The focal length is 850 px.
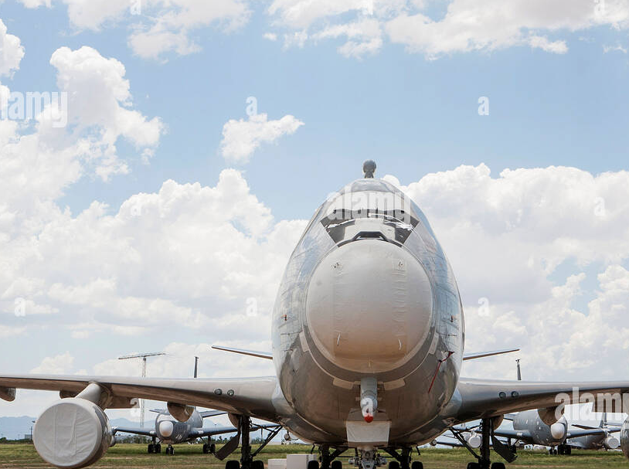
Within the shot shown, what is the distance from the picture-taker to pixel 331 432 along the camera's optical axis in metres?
16.8

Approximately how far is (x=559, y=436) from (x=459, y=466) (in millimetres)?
19870

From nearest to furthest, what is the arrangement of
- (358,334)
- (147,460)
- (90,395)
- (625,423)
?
(358,334), (625,423), (90,395), (147,460)

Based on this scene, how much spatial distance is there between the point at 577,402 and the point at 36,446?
1154 cm

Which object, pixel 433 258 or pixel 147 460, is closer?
pixel 433 258

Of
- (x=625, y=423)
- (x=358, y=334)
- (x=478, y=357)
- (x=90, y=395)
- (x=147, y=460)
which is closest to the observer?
(x=358, y=334)

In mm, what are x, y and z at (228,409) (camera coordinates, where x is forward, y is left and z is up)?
(21495, 2154, -4415)

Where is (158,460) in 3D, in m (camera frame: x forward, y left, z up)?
(45.81, 8.27, -12.09)

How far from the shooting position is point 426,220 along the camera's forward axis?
52.9 ft

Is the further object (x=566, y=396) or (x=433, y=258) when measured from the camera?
(x=566, y=396)

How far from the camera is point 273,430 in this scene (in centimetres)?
2649

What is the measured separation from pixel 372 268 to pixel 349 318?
0.82 metres

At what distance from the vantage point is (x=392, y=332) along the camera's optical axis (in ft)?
40.8

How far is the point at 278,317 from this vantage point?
1553 cm

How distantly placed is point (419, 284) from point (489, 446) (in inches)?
393

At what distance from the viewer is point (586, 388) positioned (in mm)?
18629

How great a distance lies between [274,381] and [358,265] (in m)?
7.69

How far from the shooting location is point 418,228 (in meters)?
15.1

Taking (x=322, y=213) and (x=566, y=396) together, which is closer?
(x=322, y=213)

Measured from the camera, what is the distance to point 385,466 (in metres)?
38.6

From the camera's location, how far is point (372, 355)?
12.7m

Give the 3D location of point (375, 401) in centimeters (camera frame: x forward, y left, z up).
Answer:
(1334, -97, -263)

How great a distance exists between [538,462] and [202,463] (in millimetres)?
19843
